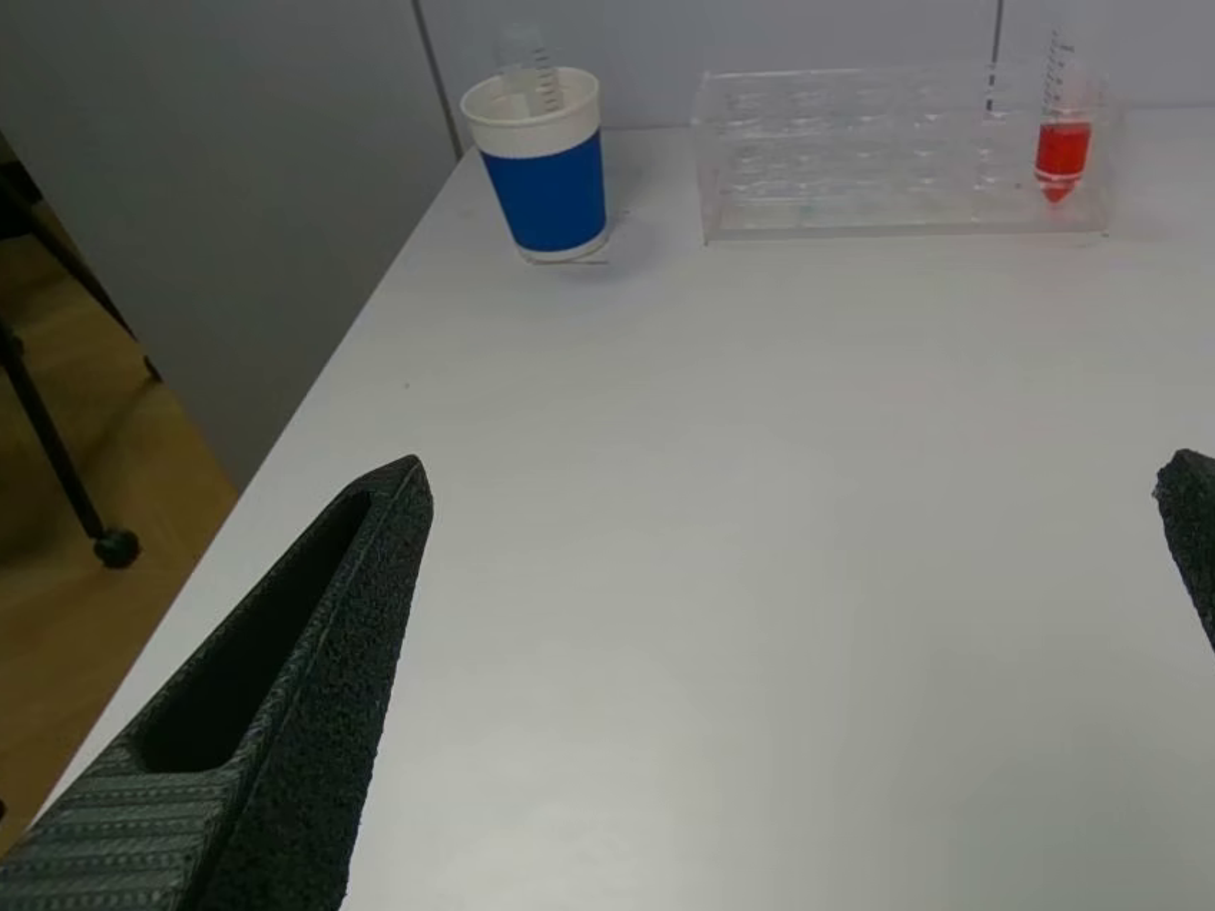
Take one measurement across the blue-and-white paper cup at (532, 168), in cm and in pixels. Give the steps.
Physical span ≈ 6.3 cm
Endpoints: (489, 174), (600, 159)
Span in pixels = √((600 - 489)² + (174 - 159)²) = 112 px
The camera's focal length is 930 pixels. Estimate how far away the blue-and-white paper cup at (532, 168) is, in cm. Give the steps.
Depth = focal length × physical span / span in pixels = 930 × 6.3 / 112 = 52.3 cm
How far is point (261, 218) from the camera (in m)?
0.865
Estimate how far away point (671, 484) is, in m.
0.417
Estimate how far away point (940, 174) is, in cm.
54.2
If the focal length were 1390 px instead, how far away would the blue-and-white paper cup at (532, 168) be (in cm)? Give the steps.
Depth = focal length × physical span / span in pixels = 1390 × 6.3 / 112 = 78.2 cm
